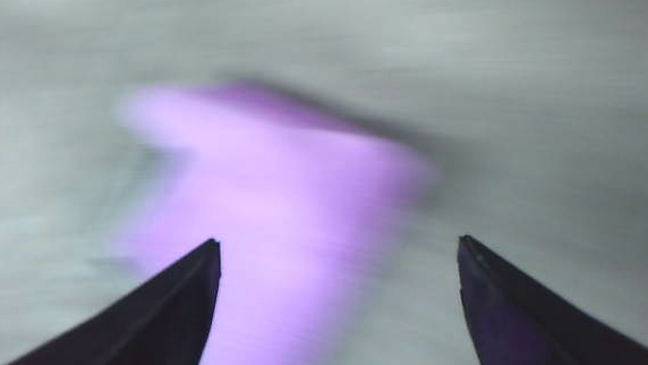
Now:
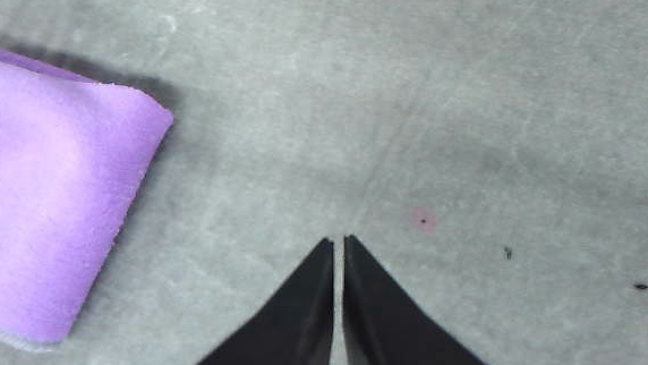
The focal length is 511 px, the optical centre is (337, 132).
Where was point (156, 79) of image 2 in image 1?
[365, 117]
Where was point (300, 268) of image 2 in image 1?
on the gripper
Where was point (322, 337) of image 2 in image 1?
on the gripper
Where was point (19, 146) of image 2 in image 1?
[231, 189]
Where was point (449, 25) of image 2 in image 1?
out of view
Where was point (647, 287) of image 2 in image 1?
out of view
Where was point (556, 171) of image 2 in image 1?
out of view
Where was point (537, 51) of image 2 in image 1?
out of view
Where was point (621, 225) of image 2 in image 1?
out of view
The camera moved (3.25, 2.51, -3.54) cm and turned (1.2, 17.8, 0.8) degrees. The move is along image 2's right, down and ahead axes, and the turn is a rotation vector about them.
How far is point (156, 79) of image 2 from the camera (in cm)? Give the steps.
In image 1: (365, 117)
Lens distortion: small
Corrected for the turn = (365, 117) rotated by (-1.2, -17.8, -0.8) degrees = (203, 128)
Shift in y = 128 - 79 = 49 px
Pixels from centre = 128 - 132 = -4 px
Depth = (focal length × move down - pixels from centre × move ahead) / shift = (511 × 2.51 - (-4) × (-3.54)) / 49 = (1282.61 - 14.16) / 49 = 1268.45 / 49 = 25.9 cm
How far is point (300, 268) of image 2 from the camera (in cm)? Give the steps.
In image 1: it moves with the camera, so can't triangulate
Depth by eye ≈ 10.7 cm
